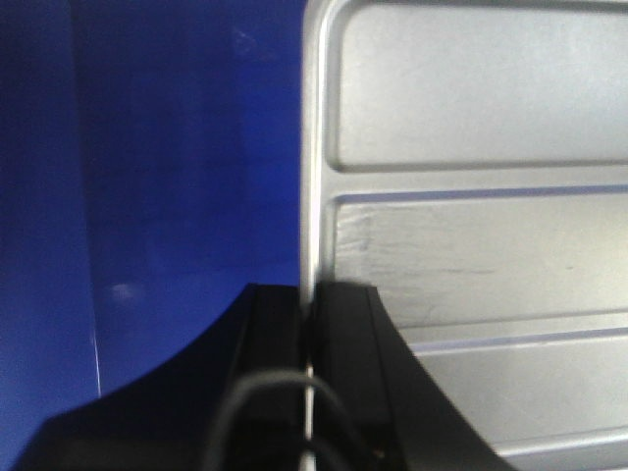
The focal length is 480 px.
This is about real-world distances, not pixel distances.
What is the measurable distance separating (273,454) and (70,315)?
20.8cm

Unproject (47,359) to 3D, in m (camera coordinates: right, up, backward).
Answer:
(-0.124, -0.071, -0.238)

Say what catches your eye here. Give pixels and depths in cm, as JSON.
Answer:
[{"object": "blue box", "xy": [148, 196], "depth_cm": 26.2}, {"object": "silver tray", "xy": [471, 266], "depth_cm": 13.7}]

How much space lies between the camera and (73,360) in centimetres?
24.2

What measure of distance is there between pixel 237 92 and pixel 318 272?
0.579 ft

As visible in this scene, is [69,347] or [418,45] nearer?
[418,45]

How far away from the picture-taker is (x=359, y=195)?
0.122 metres

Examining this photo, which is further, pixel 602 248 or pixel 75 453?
pixel 602 248

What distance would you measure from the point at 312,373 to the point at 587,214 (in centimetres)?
9.8

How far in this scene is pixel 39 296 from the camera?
0.241m

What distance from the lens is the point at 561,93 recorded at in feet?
0.418

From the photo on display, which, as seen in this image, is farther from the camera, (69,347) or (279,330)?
(69,347)

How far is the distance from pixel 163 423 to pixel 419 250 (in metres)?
0.088

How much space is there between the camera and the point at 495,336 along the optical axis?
143 mm

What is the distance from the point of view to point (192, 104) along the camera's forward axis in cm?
26.7

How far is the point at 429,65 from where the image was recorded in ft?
0.392

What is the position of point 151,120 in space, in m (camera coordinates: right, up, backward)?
(-0.082, 0.051, -0.263)

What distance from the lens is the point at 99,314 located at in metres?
0.253
